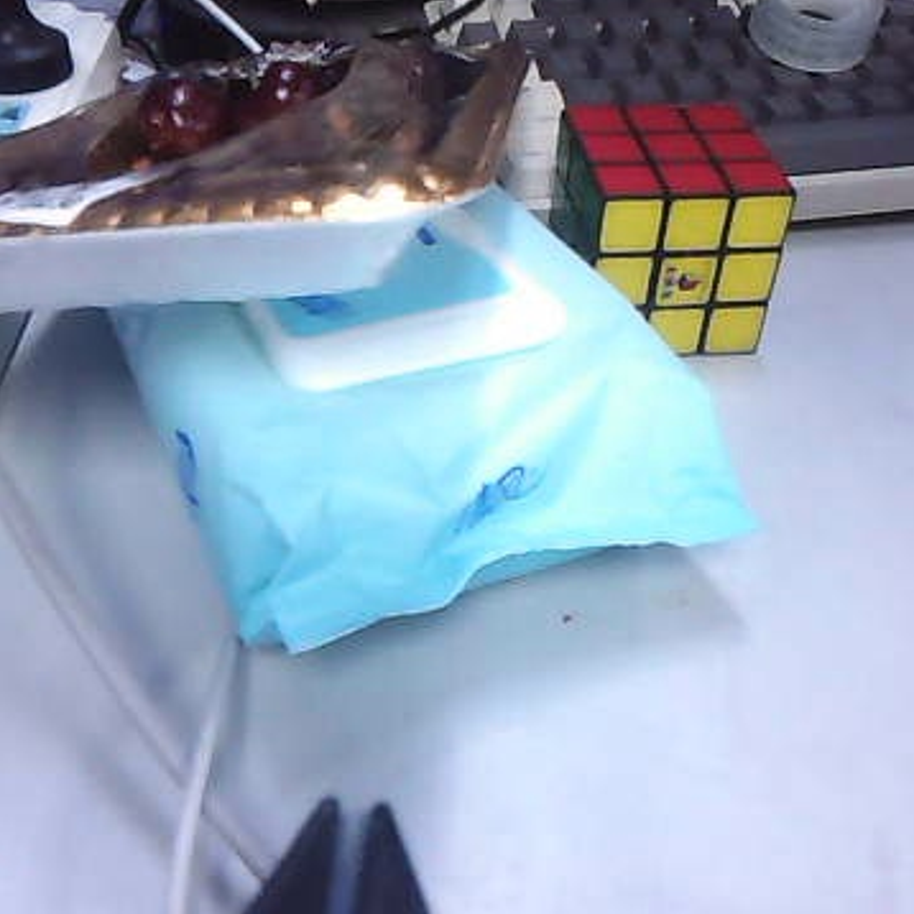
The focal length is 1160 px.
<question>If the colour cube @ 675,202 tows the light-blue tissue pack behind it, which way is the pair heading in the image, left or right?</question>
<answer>right</answer>
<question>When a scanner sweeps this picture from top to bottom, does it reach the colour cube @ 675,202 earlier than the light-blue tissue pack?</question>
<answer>yes</answer>
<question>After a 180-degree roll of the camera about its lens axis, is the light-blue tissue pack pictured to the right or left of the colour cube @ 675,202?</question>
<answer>right</answer>
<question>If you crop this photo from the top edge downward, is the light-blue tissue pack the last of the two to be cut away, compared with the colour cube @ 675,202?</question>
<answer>yes</answer>
